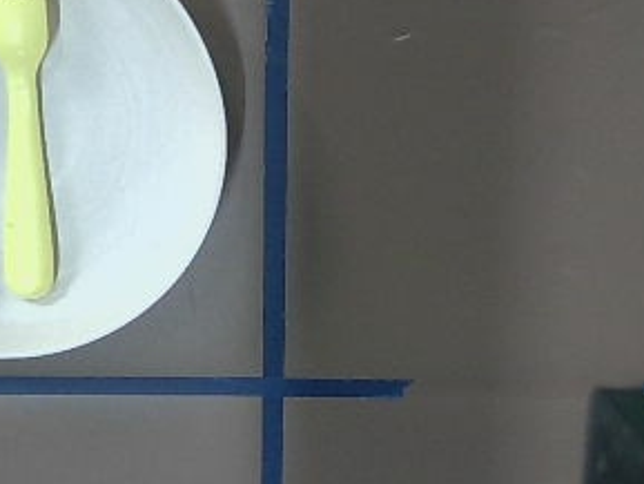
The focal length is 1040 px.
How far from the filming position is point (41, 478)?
50.2 cm

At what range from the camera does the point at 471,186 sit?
1.486 feet

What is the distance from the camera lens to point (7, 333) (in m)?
0.45

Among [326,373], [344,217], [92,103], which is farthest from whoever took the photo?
[326,373]

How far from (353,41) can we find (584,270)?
14.5 centimetres

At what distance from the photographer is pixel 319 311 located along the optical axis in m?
0.47

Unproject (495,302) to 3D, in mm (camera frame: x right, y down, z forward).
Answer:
(76, 26, 476)

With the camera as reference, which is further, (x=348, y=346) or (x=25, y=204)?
(x=348, y=346)

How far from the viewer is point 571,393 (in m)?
0.50

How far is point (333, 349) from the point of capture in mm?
482

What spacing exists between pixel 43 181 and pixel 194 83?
0.08 metres

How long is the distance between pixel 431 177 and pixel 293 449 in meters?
0.15

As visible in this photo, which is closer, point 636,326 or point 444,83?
point 444,83

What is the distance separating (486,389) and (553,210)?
0.296 feet

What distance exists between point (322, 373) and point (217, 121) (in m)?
0.13

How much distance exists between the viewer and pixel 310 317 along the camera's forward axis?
0.47 m

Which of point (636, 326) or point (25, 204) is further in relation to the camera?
point (636, 326)

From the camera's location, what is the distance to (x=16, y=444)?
0.49 meters

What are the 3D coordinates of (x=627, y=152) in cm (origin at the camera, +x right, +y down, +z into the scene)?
(12.6, -3.8, 45.0)

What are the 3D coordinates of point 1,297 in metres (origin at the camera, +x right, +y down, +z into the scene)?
(-0.143, 0.025, 0.455)

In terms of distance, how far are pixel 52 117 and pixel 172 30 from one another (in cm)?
6.6

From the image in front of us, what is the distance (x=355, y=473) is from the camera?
50.9cm

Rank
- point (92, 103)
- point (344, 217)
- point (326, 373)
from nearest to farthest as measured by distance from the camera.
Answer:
point (92, 103) < point (344, 217) < point (326, 373)
